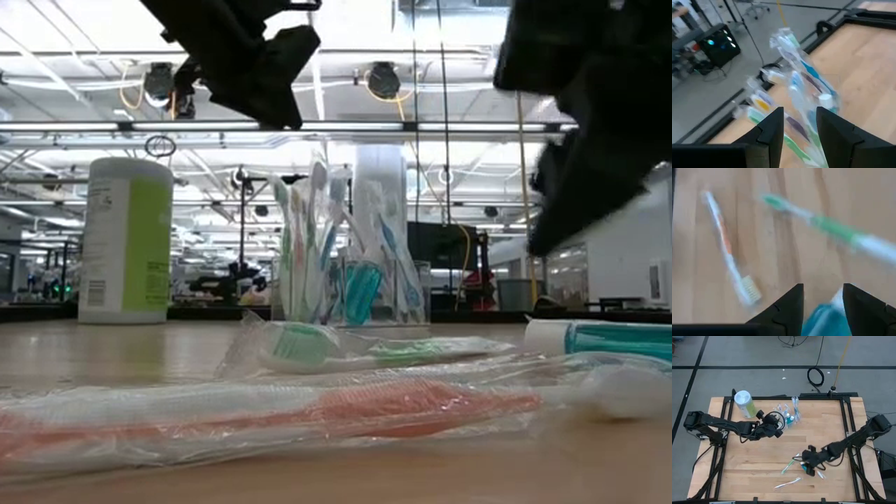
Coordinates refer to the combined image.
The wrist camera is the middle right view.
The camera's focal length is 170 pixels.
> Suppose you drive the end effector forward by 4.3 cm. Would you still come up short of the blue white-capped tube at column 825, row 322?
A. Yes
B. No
B. No
